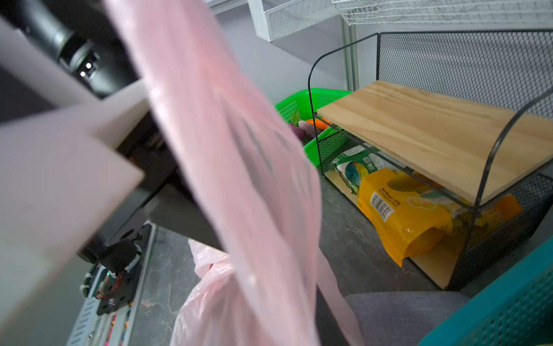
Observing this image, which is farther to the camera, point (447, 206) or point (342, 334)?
point (447, 206)

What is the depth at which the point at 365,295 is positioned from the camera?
292 millimetres

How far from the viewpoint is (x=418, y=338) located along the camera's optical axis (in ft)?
0.820

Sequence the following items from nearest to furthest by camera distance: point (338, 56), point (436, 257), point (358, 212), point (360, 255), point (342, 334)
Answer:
point (342, 334), point (436, 257), point (360, 255), point (358, 212), point (338, 56)

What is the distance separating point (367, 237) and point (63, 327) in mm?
608

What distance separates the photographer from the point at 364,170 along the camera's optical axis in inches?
16.88

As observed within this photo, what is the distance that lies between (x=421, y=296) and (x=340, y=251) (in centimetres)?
12.8

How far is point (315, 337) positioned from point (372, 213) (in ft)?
1.056

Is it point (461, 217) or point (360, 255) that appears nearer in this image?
point (461, 217)

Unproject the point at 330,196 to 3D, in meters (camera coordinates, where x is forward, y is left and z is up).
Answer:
(0.476, -0.119, -0.047)

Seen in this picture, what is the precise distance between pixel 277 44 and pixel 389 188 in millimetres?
527

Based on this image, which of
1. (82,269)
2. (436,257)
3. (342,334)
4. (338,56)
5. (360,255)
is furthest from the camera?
(338,56)

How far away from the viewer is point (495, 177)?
0.206 m

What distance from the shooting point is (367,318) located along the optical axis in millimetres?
274

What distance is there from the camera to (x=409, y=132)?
29.1 cm

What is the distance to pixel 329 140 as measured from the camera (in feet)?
1.578

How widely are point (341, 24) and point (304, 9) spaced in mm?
257

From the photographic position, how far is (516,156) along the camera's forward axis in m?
0.217

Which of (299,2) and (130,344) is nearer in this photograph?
(130,344)

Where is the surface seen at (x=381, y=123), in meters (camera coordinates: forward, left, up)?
(0.324, -0.159, 0.071)

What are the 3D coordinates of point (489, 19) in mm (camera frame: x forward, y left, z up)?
(242, -245, 165)

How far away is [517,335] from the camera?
228mm

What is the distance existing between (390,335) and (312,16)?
57.2cm
